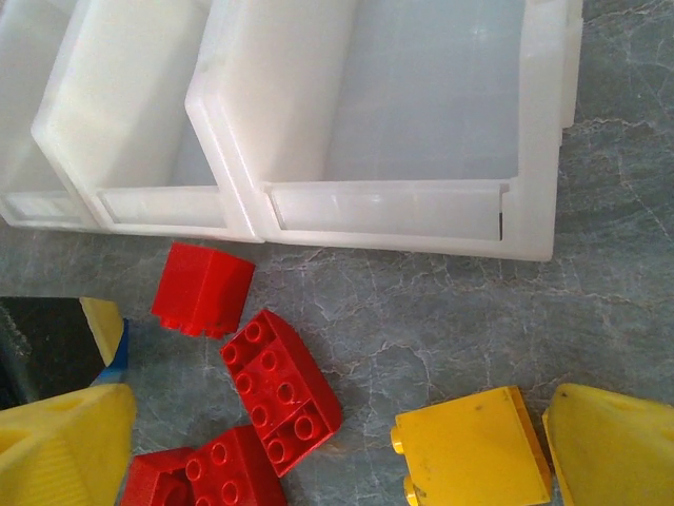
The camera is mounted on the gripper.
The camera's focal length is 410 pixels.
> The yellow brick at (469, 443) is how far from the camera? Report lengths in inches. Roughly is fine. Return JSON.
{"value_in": 5}
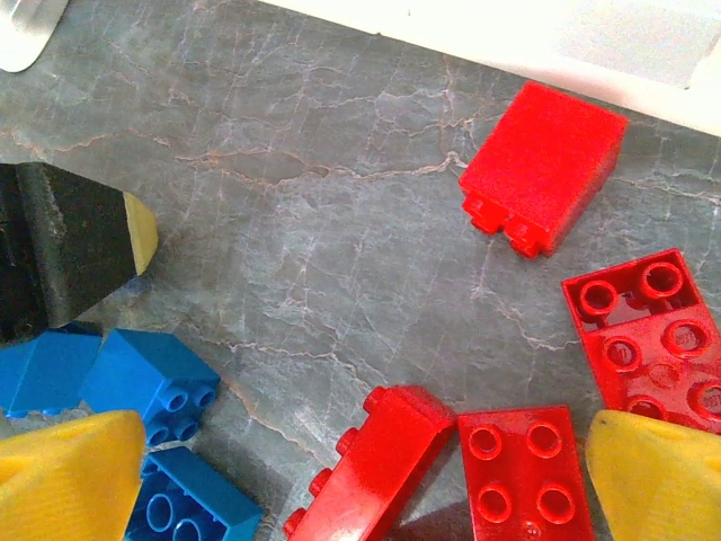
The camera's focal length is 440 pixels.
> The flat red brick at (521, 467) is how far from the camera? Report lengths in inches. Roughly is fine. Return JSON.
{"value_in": 5}
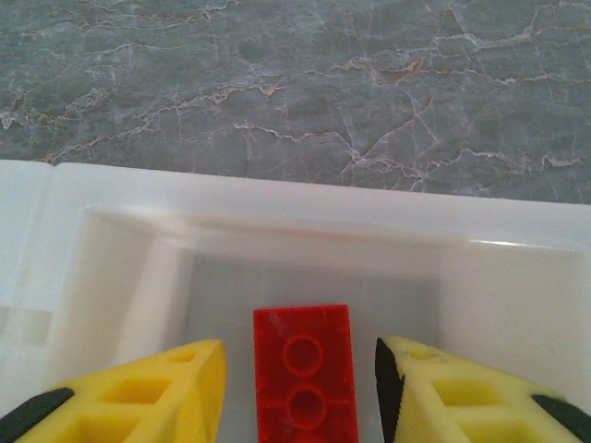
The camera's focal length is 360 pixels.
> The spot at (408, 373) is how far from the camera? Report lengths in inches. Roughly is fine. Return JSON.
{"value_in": 3}
